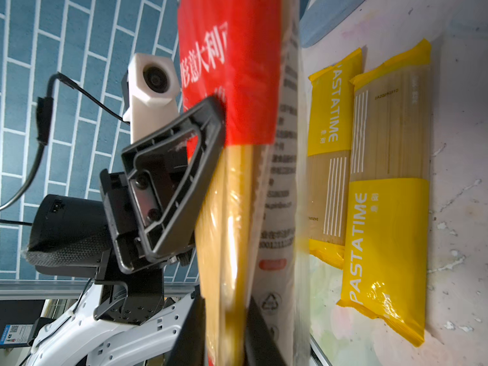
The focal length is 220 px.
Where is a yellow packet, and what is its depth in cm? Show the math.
Position in the image: (329, 141)
Edges: (317, 257), (336, 63)
Span in pixels = √((336 - 317)² + (257 - 63)²) = 195 px
Actual span ≈ 29.5 cm
Distance from the camera = focal length · actual span / span in pixels = 220 · 29.5 / 195 = 33.3 cm
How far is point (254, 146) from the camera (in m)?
0.07
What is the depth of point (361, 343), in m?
0.28
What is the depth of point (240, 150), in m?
0.07
